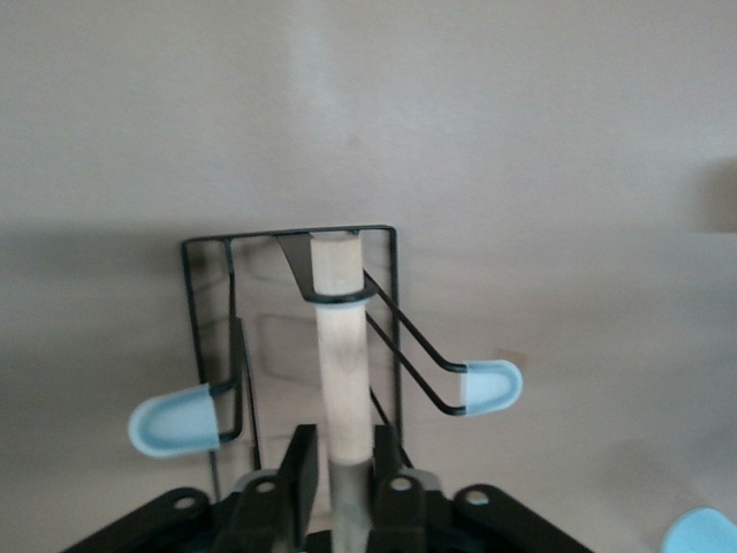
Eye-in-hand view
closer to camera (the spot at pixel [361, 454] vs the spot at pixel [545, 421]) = spot at pixel [361, 454]
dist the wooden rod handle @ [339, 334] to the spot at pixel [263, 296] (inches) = 6.8
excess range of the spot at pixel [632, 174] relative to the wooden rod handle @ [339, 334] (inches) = 8.2
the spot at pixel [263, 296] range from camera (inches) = 11.3
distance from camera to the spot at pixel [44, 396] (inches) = 10.6
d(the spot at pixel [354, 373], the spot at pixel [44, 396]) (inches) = 9.6
